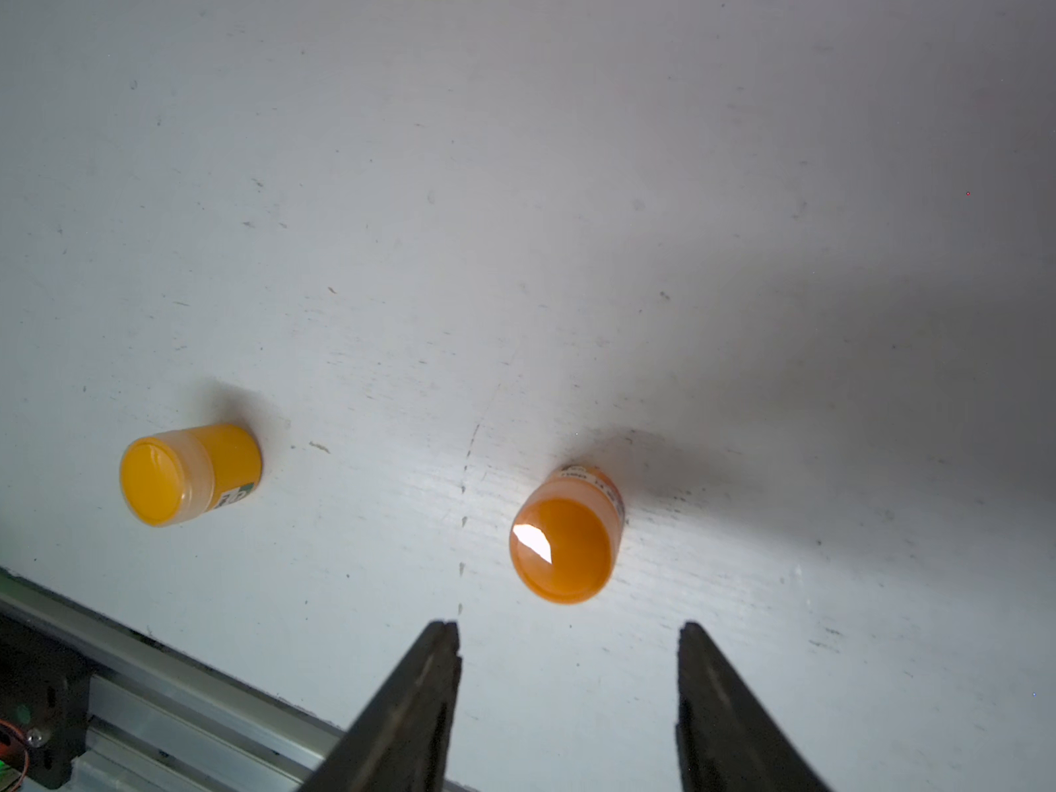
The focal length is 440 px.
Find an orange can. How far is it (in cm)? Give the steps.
Pixel: (188, 471)
Endpoints: (181, 429), (201, 513)
Apparent size = sqrt((201 - 181)^2 + (513 - 429)^2) = 86 px
Actual size: about 3.2 cm
Depth = focal length * actual size / apparent size = 440 * 3.2 / 86 = 16.4 cm
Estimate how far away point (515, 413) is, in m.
0.169
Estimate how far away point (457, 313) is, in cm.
17.0
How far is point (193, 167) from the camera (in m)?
0.192
